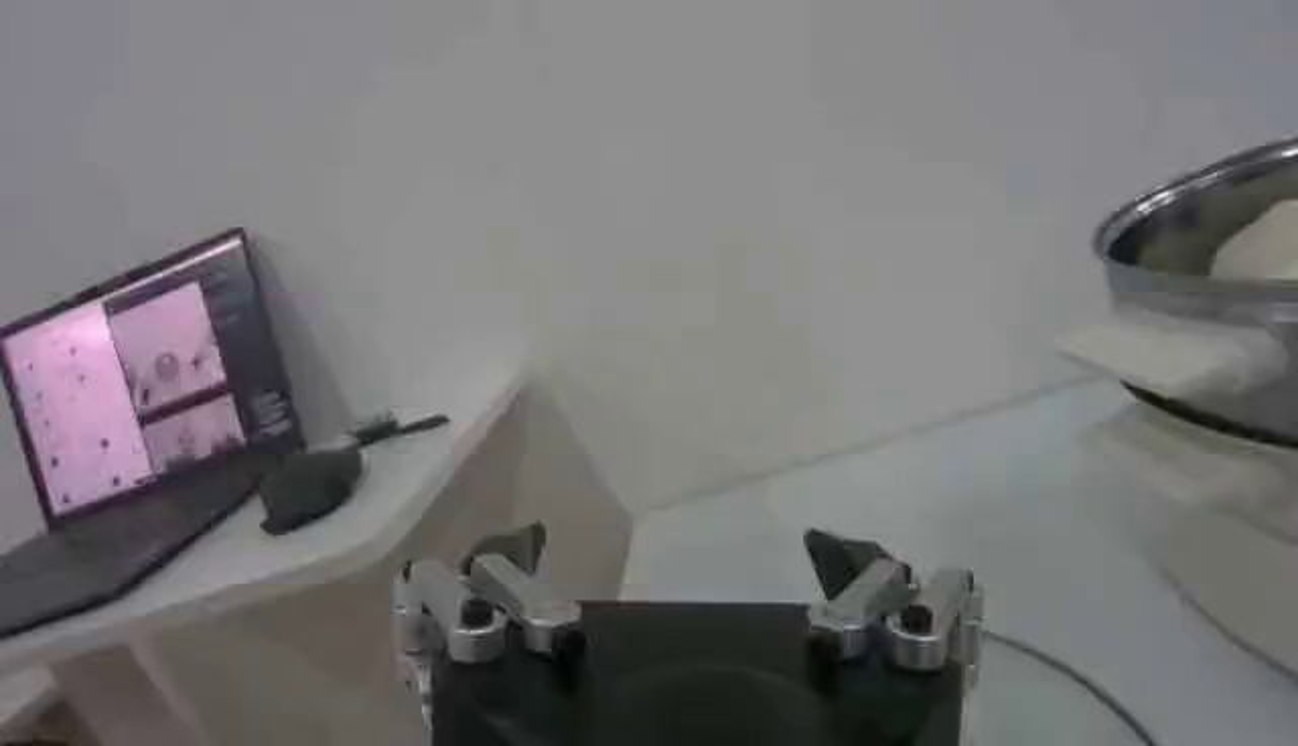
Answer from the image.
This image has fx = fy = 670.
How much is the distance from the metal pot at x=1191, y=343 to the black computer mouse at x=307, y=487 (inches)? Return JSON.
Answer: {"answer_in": 21.1}
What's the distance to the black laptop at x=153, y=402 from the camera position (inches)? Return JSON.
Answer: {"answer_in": 29.9}
